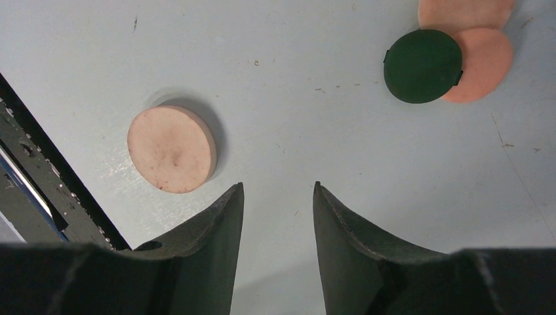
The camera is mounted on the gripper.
Input: Should someone behind the camera, looking the same way, grab the dark-green round seen at (423, 65) with their right or left hand to avoid reaching across their body?
Output: right
Input: Pushing the peach round seen at (485, 62) rightward: does that bring it nearer the image centre?
Output: no
